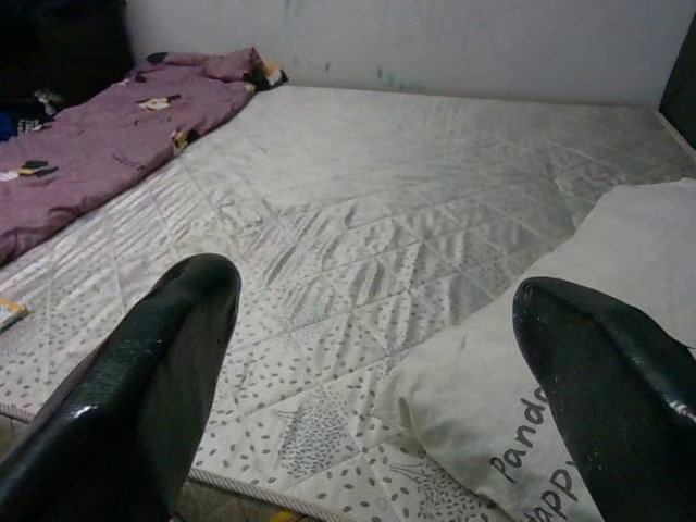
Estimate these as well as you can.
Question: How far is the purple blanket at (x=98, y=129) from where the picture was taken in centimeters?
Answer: The range from the camera to the purple blanket at (x=98, y=129) is 119.1 cm.

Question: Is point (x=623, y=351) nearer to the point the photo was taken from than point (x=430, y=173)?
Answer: yes

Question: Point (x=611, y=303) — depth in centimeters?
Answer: Point (x=611, y=303) has a depth from the camera of 7.9 cm.

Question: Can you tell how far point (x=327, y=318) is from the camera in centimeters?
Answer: From the lens, point (x=327, y=318) is about 63.2 cm away.

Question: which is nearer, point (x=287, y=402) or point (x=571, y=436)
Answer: Of point (x=287, y=402) and point (x=571, y=436), the one in front from the camera's view is point (x=571, y=436).

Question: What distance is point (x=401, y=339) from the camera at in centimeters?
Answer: From where the picture was taken, point (x=401, y=339) is about 59.7 cm away.

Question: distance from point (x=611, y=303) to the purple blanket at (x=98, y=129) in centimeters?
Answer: Straight-line distance, point (x=611, y=303) to the purple blanket at (x=98, y=129): 137.6 cm.

